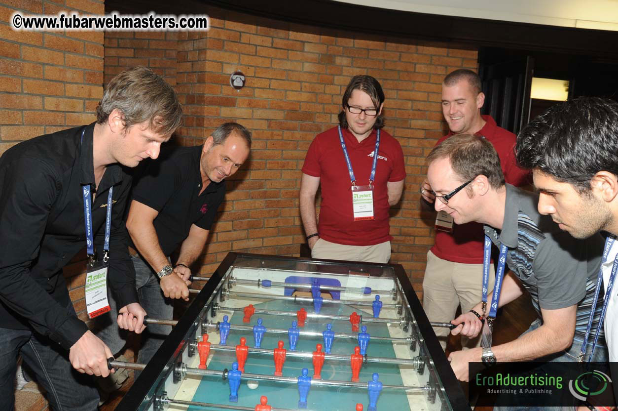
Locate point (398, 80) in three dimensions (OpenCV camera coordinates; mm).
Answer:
(841, -1171, 4566)

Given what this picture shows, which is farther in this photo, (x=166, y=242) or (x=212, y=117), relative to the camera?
(x=212, y=117)

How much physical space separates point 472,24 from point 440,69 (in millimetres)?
491

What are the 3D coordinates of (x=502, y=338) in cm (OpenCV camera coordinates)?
(160, 109, 402)

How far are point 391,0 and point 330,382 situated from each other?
11.7 feet

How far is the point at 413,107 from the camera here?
463 centimetres

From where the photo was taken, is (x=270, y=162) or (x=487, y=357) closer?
(x=487, y=357)

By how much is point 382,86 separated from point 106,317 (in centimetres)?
310

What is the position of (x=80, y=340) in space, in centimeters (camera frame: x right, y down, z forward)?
(-79, 46, 168)

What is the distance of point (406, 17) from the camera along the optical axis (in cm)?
414

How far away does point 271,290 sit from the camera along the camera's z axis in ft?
7.77

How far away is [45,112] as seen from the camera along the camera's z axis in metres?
2.54

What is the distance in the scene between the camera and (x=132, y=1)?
384 centimetres

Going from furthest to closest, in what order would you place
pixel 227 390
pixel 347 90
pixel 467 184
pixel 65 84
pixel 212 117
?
pixel 212 117
pixel 347 90
pixel 65 84
pixel 467 184
pixel 227 390

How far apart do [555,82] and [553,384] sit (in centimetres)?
461

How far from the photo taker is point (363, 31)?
13.8 ft

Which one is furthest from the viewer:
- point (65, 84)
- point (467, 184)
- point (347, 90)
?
point (347, 90)

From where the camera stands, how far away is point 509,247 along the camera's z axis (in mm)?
1883

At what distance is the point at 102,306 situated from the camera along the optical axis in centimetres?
210

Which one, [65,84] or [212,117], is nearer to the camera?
[65,84]

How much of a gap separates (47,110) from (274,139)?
6.75ft

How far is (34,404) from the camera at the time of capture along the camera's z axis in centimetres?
263

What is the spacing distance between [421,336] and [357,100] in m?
1.83
